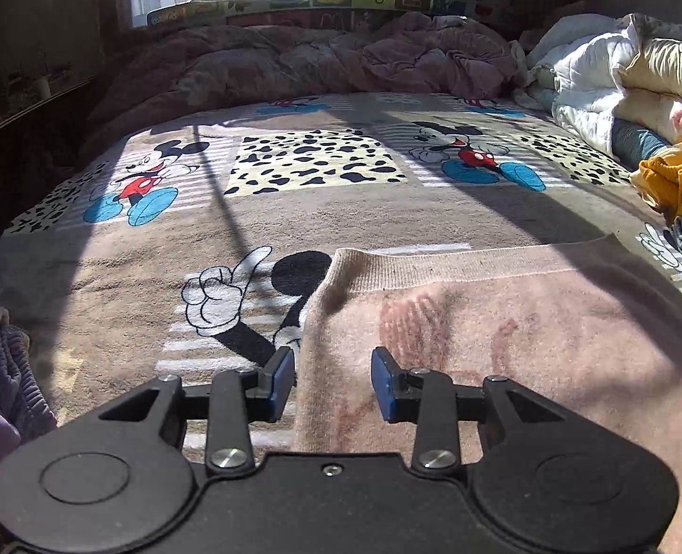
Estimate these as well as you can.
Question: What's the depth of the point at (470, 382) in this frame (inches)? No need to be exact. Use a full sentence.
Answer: The distance between the lens and the point at (470, 382) is 9 inches.

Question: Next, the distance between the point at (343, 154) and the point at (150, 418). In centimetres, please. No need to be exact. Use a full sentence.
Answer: As the crow flies, the point at (343, 154) to the point at (150, 418) is 57 centimetres.

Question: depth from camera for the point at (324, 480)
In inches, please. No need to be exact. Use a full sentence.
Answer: The camera sees the point at (324, 480) at a depth of 2 inches.

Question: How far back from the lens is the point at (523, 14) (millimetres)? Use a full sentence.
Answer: The range from the camera to the point at (523, 14) is 1126 millimetres.

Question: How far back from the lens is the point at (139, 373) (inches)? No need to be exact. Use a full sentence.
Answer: Looking through the camera, the point at (139, 373) is about 9 inches away.

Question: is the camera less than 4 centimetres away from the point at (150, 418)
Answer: No

